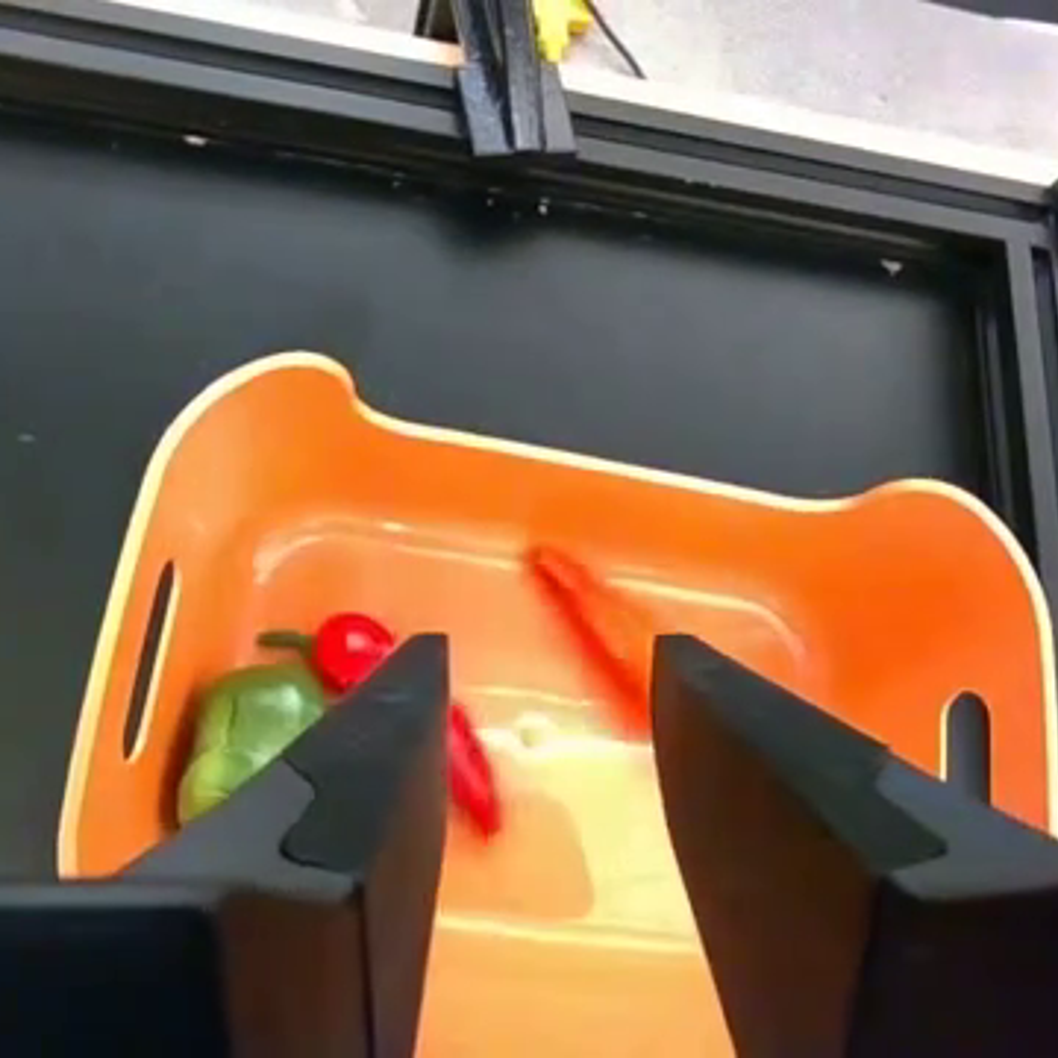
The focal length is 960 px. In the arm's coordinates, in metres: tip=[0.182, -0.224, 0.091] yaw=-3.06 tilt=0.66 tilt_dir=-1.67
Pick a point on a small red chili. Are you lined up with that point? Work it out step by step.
Small red chili: at (595, 630)
Going straight down, the gripper lands at: (473, 738)
Gap right in the image ~ 0.027 m
Gap up in the image ~ 0.023 m
Image right, in the arm's axes = (cos(yaw), sin(yaw)) = (cos(-3.06), sin(-3.06)) = (-0.997, -0.082)
Image up, in the arm's axes = (-sin(yaw), cos(yaw)) = (0.082, -0.997)
Move = gap right * image right + gap up * image up = 0.027 * (-0.997, -0.082) + 0.023 * (0.082, -0.997) = (-0.025, -0.025) m
New position = tip + move = (0.182, -0.224) + (-0.025, -0.025) = (0.157, -0.249) m
Length of the move = sqrt((-0.025)**2 + (-0.025)**2) = 0.035 m
Lined up (within 0.02 m)? 0.035 >= 0.02, so no
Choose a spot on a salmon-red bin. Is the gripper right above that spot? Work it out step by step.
Salmon-red bin: at (839, 559)
Going straight down, the gripper lands at: (473, 738)
Gap right in the image ~ 0.072 m
Gap up in the image ~ 0.035 m
Image right, in the arm's axes = (cos(yaw), sin(yaw)) = (cos(-3.06), sin(-3.06)) = (-0.997, -0.082)
Image up, in the arm's axes = (-sin(yaw), cos(yaw)) = (0.082, -0.997)
Move = gap right * image right + gap up * image up = 0.072 * (-0.997, -0.082) + 0.035 * (0.082, -0.997) = (-0.069, -0.041) m
New position = tip + move = (0.182, -0.224) + (-0.069, -0.041) = (0.113, -0.265) m
Length of the move = sqrt((-0.069)**2 + (-0.041)**2) = 0.080 m
Lined up (within 0.02 m)? 0.080 >= 0.02, so no
